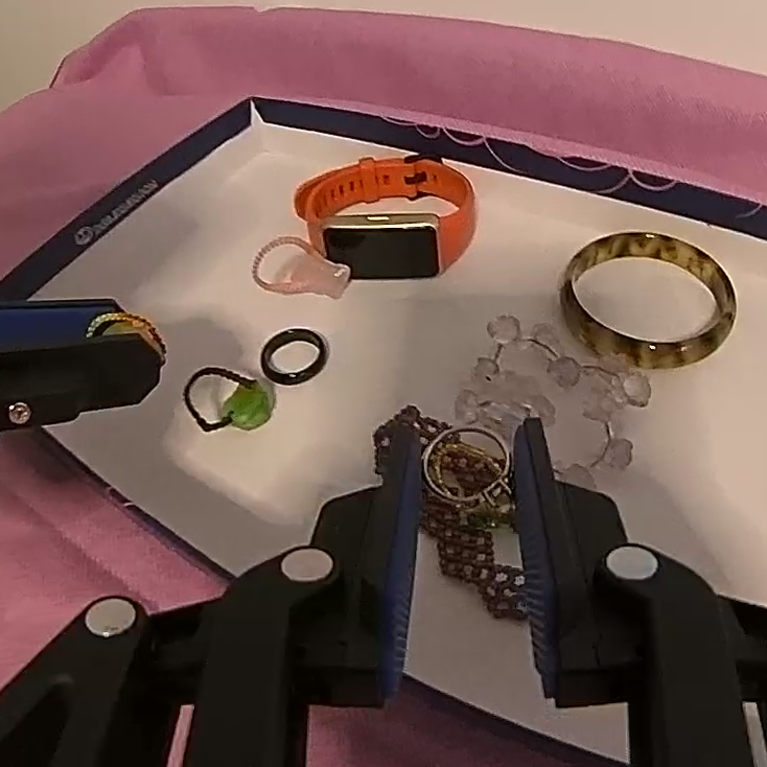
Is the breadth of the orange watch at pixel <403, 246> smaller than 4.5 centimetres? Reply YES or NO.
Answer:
NO
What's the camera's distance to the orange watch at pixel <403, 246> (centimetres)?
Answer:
22.4
